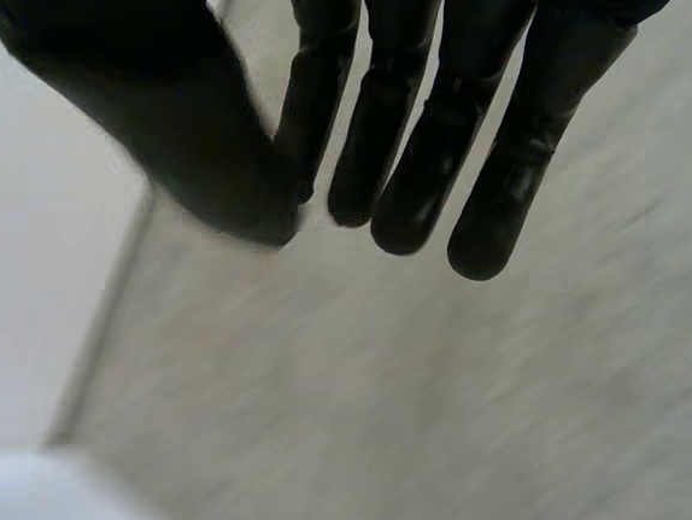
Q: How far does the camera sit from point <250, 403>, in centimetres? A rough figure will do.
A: Roughly 66 centimetres.
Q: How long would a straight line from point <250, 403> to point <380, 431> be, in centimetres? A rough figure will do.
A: Estimated: 20 centimetres.
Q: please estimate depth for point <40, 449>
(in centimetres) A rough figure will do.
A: Close to 73 centimetres.
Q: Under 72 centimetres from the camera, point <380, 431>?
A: Yes.
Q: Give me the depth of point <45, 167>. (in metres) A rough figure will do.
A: I'd estimate 0.70 metres.
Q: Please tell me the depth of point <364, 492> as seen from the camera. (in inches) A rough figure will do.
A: 22 inches, roughly.
